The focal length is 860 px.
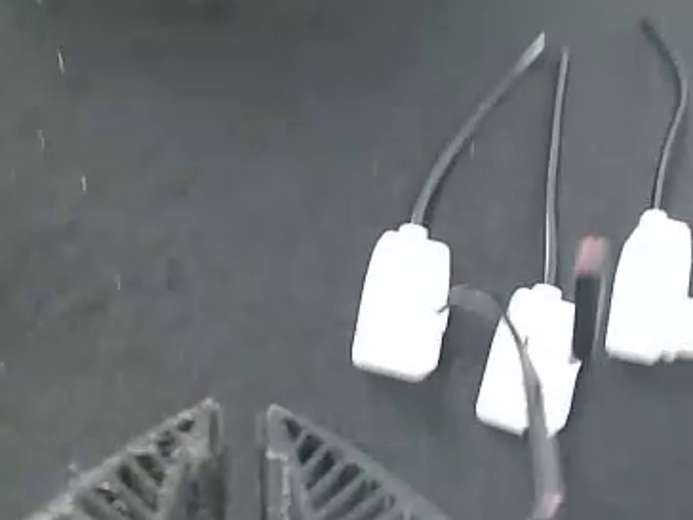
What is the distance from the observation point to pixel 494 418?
317mm

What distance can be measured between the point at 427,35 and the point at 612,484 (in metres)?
0.20

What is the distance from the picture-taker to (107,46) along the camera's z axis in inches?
13.59

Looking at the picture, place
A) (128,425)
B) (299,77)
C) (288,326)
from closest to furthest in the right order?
(128,425)
(288,326)
(299,77)

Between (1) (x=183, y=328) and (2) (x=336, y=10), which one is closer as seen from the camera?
(1) (x=183, y=328)

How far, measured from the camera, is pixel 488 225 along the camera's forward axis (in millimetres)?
347

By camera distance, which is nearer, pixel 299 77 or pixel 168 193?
pixel 168 193

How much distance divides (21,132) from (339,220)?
0.13 meters

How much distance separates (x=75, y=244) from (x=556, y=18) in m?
0.23

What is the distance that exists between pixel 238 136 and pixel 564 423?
16.5 cm

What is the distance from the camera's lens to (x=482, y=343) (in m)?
0.33

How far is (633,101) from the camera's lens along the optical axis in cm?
37.9

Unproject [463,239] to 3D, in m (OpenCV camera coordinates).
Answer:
(0.046, -0.008, 0.343)

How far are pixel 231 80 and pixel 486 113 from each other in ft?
0.35

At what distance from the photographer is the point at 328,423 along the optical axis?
30.6 centimetres

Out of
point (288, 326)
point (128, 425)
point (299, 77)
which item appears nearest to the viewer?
point (128, 425)

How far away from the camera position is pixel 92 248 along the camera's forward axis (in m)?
0.31

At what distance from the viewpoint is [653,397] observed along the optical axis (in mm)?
332

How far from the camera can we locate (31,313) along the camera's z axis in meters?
0.30

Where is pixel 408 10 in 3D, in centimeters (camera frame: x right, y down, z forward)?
(2.6, -10.7, 37.7)

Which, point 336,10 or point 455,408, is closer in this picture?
point 455,408

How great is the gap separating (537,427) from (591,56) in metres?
0.17

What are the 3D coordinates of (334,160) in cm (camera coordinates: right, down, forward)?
(-0.5, -3.9, 34.5)
